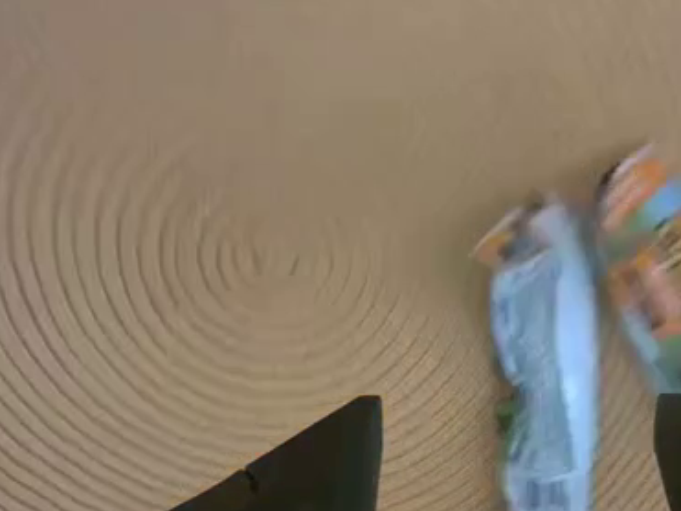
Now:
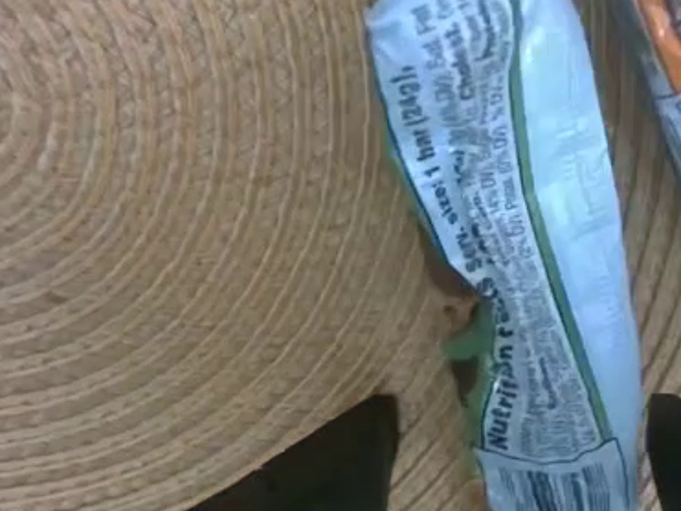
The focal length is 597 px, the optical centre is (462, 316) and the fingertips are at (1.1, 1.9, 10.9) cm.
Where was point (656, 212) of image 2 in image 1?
[618, 363]
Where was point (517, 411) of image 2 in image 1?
[528, 447]
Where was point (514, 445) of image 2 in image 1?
[523, 463]
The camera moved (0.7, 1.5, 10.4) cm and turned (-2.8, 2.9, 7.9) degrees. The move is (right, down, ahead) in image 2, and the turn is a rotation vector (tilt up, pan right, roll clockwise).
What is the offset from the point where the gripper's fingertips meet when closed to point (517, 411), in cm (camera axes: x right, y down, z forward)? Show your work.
Match in image 1: (528, 447)
Lens distortion: small
Corrected for the turn = (528, 447) rotated by (2.8, -2.9, -7.9) degrees = (512, 408)
Shift in x = 512 − 517 = -5 px, too small to triangulate
Depth ≈ 8.8 cm
Right of the camera = (x − centre x) × depth ÷ focal length = (517 − 462) × 8.8 ÷ 597 = 0.8 cm
Down from the camera = (y − centre y) × depth ÷ focal length = (411 − 316) × 8.8 ÷ 597 = 1.4 cm
From the fingertips = (right, down, depth) − fingertips = (0.8, 1.4, 8.8) − (1.1, 1.9, 10.9) = (-0.3, -0.5, -2.1) cm
Between the fingers? maybe
